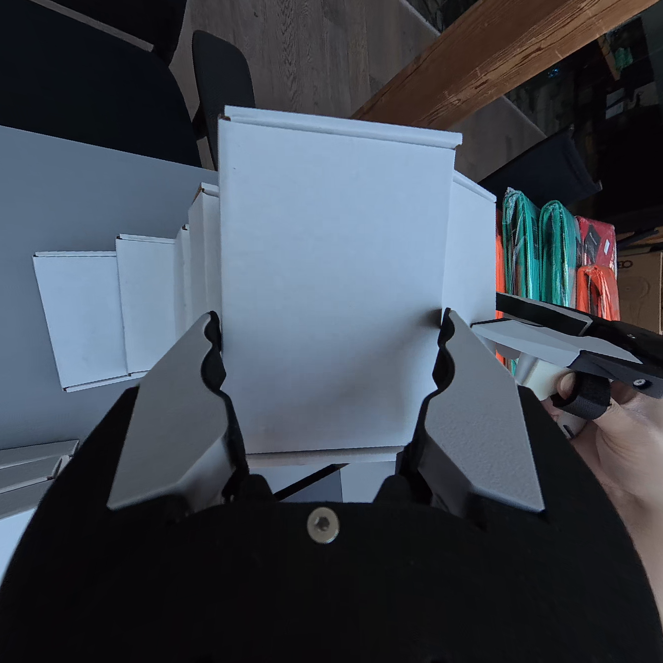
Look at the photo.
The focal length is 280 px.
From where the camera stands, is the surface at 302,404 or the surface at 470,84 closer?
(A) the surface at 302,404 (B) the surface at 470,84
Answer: (A) the surface at 302,404
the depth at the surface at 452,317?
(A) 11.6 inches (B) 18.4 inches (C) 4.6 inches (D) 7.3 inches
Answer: (C) 4.6 inches
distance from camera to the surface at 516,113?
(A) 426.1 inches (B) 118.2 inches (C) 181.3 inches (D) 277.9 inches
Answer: (B) 118.2 inches
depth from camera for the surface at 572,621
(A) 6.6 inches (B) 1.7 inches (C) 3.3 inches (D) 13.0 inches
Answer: (B) 1.7 inches
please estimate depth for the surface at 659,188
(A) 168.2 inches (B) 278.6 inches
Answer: (A) 168.2 inches
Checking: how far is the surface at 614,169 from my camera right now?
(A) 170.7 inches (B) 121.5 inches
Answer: (A) 170.7 inches
